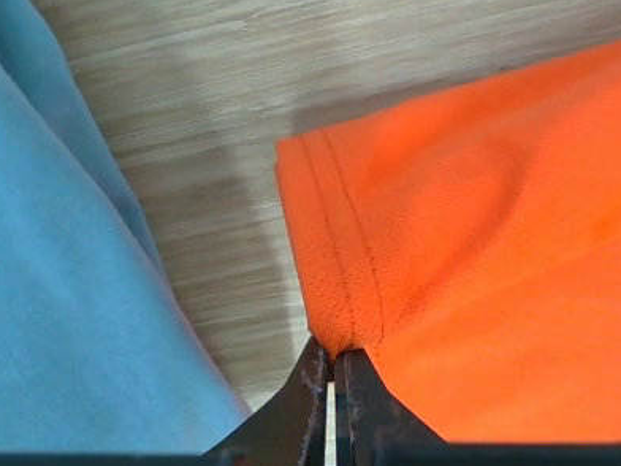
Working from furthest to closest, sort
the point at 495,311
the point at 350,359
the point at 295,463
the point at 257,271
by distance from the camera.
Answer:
the point at 257,271 > the point at 495,311 > the point at 350,359 > the point at 295,463

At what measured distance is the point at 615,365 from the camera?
213mm

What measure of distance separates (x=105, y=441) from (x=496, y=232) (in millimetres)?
124

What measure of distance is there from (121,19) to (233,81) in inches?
1.64

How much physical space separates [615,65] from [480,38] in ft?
0.149

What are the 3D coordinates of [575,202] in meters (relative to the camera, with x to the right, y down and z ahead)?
(0.077, -0.009, 0.177)

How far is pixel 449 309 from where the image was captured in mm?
198

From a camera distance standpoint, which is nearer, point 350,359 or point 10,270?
point 350,359

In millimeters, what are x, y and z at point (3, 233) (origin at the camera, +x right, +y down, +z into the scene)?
(-78, 0, 163)

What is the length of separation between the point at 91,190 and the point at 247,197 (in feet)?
0.219

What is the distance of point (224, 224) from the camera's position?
22.4 centimetres

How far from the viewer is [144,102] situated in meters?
0.219

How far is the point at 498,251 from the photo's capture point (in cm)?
17.5

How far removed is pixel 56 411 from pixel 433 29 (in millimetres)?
163

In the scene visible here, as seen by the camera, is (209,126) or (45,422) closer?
(45,422)

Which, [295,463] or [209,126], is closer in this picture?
[295,463]

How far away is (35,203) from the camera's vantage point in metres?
0.160

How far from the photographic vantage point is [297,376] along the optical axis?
0.117 metres

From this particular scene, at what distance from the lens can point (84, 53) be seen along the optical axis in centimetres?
21.7

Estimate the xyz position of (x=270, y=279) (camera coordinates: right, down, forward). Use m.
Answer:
(-0.014, 0.017, 0.227)

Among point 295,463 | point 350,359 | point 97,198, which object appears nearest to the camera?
point 295,463

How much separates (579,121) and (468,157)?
0.114 feet

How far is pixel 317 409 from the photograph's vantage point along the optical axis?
0.099 m
